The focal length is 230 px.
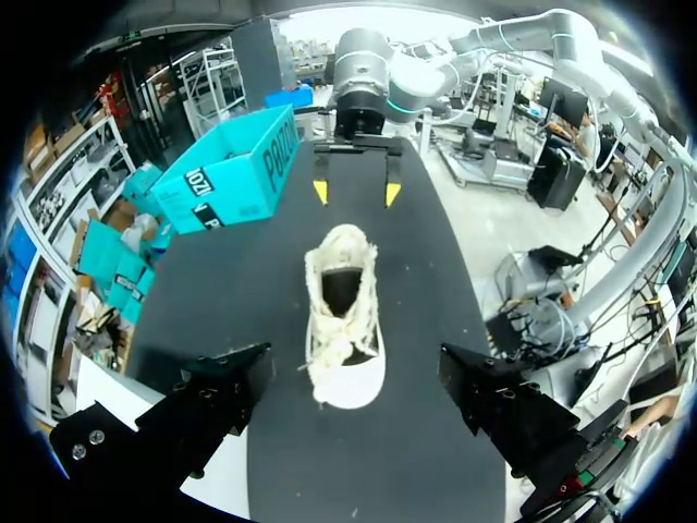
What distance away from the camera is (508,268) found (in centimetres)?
92.6

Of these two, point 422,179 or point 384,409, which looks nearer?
point 384,409

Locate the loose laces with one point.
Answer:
[327, 347]

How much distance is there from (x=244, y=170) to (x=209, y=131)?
1.433 feet

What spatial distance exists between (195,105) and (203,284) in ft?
12.922

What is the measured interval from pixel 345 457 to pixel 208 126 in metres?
4.356

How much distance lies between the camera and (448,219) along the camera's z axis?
0.445 m

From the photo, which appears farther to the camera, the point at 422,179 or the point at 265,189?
the point at 422,179

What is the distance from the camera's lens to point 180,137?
218.8 cm

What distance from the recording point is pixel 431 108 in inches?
42.50

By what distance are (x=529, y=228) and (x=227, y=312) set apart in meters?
2.018

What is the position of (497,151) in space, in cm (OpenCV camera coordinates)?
(119.7, -98.5, 149.4)

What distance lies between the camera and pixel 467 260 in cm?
128.3

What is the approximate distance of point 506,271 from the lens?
936mm

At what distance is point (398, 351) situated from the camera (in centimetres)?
29.7

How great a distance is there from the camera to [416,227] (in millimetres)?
432

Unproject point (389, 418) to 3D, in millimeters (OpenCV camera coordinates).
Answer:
(43, 189, 243)

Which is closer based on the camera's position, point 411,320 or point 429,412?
point 429,412
